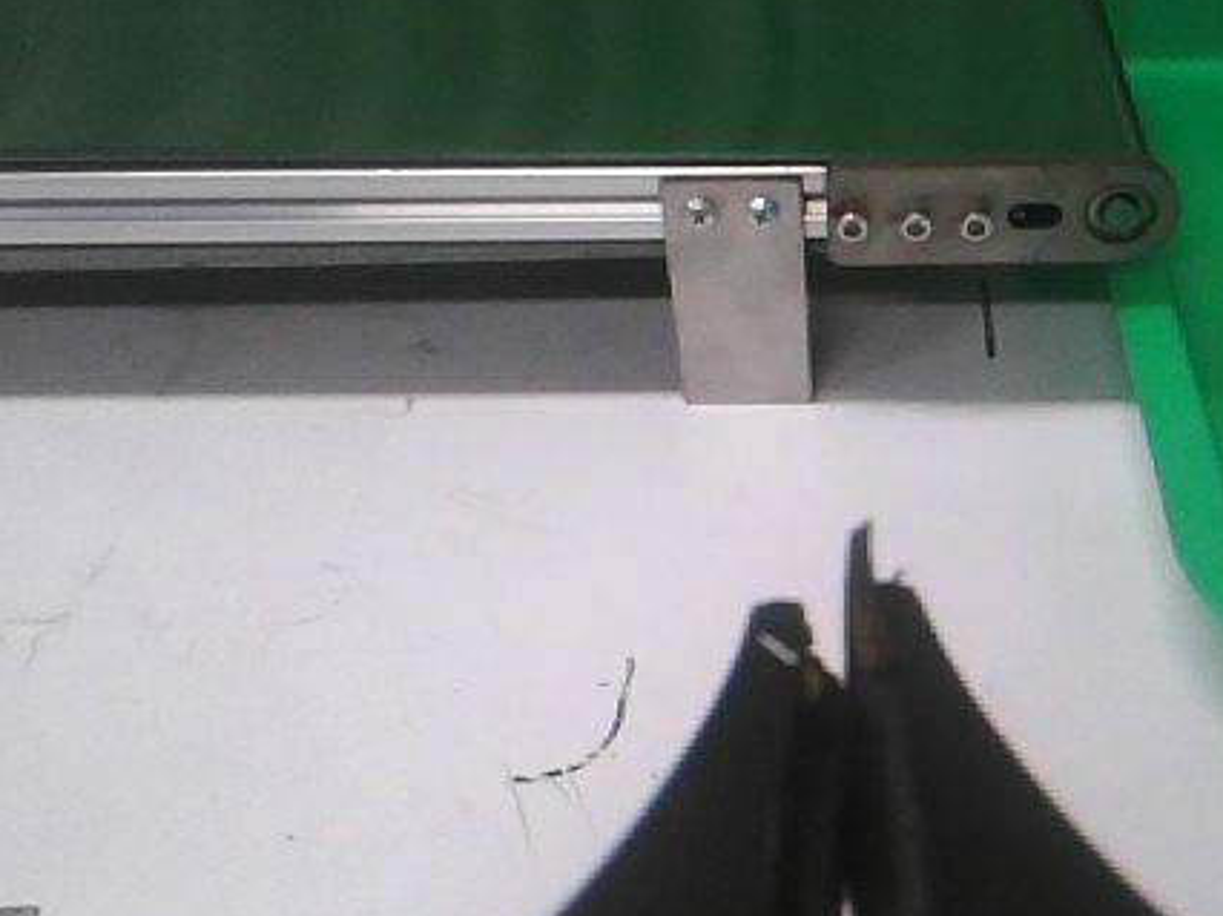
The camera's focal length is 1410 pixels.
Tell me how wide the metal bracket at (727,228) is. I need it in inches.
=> approximately 1.3 inches
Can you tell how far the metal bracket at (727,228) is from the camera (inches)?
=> approximately 13.2 inches
